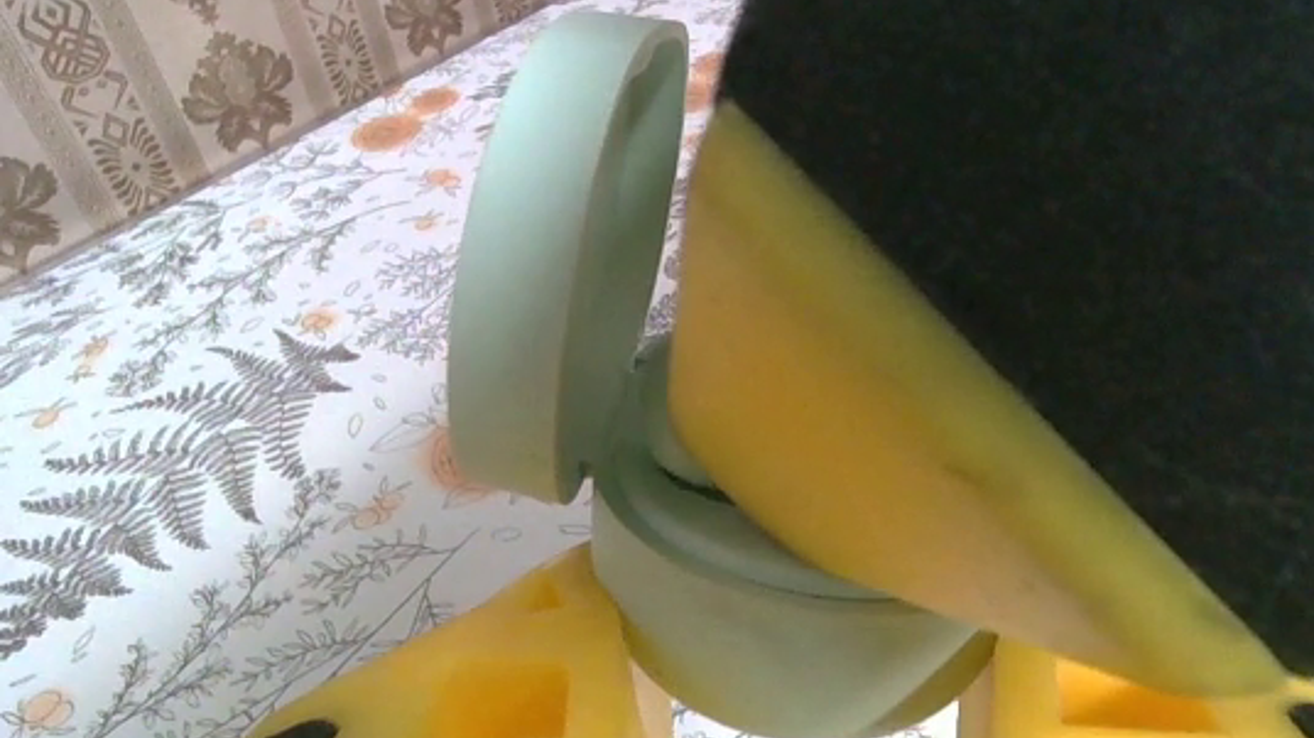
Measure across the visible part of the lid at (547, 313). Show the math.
True size ≈ 3.9 cm
Endpoints: (508, 490), (613, 16)
Apparent size = √((613 − 508)² + (490 − 16)²) = 485 px
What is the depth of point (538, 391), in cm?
6.6
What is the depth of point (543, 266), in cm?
6.2
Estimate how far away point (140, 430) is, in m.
0.387
